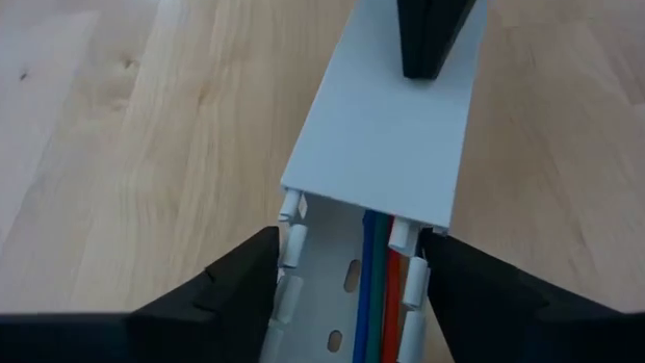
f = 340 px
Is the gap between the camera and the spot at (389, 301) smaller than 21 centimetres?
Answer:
Yes
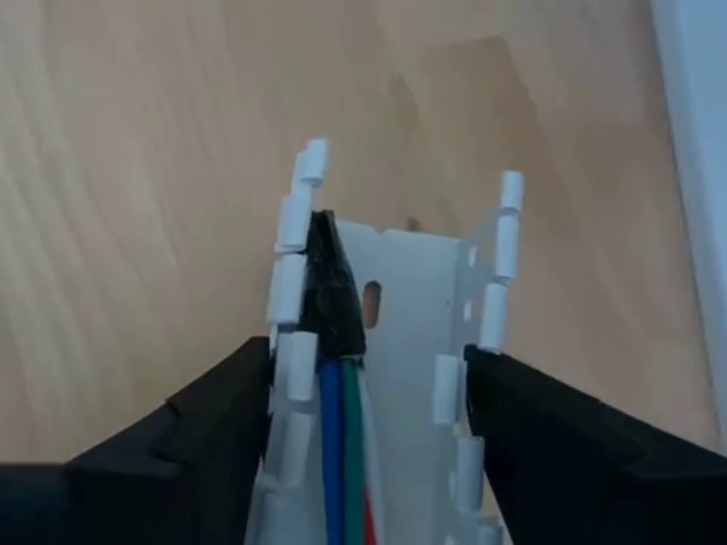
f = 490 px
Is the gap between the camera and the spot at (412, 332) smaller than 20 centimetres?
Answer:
Yes
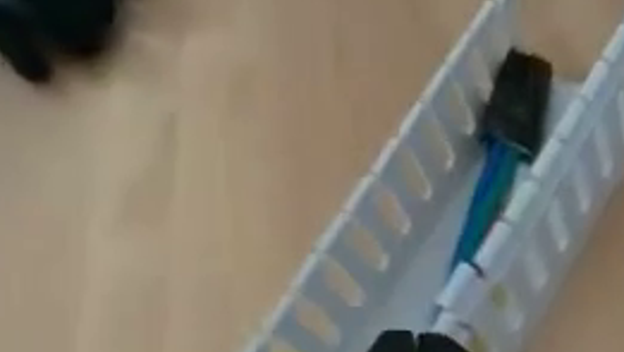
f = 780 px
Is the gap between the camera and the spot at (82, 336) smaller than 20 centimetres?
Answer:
No
